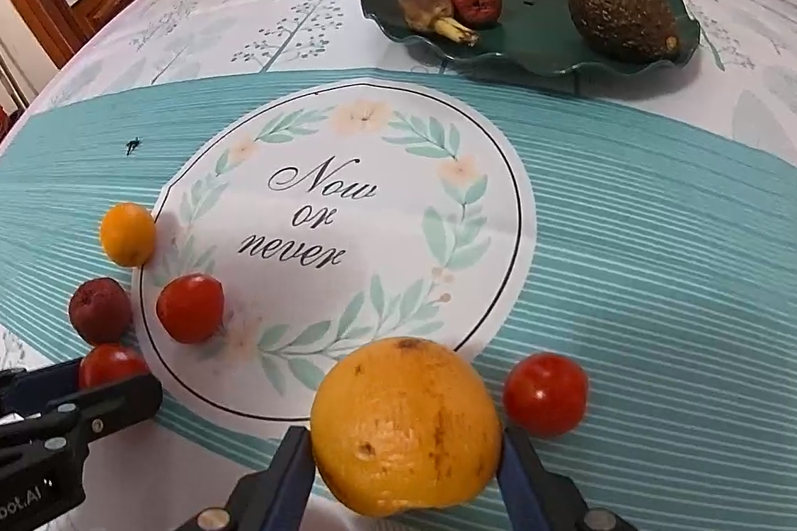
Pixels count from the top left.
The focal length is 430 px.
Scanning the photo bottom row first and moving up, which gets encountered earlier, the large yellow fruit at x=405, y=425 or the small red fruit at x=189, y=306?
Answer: the large yellow fruit
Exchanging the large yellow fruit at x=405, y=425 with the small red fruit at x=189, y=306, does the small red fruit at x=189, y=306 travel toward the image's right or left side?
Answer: right
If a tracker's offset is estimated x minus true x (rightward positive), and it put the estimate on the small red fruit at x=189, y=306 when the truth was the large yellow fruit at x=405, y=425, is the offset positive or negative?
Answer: negative
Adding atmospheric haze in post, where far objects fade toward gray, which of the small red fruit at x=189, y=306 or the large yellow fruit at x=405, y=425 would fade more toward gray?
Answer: the small red fruit
